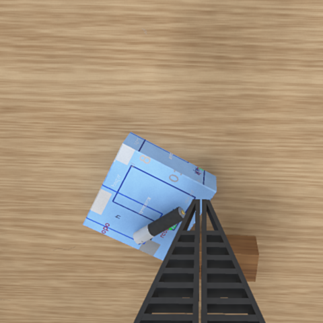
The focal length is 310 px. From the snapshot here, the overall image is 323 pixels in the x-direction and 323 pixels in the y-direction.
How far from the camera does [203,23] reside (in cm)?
20.0

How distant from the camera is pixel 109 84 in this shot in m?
0.228

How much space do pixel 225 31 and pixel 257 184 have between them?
11.8 cm

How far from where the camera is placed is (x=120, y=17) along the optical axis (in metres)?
0.208

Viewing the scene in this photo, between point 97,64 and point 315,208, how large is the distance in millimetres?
204

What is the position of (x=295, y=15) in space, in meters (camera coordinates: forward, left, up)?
(0.189, -0.085, 0.093)

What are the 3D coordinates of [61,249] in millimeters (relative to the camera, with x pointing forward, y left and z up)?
(304, 92, -82)

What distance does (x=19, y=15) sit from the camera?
0.716 ft

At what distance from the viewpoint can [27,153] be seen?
0.865 ft

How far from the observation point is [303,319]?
301 millimetres

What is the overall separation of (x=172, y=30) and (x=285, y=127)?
0.345 feet

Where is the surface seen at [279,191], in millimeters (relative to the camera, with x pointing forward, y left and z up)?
(243, -96, -25)

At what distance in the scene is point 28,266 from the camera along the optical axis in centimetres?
32.0

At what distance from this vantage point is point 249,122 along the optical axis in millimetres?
223

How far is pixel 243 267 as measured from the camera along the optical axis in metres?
0.251
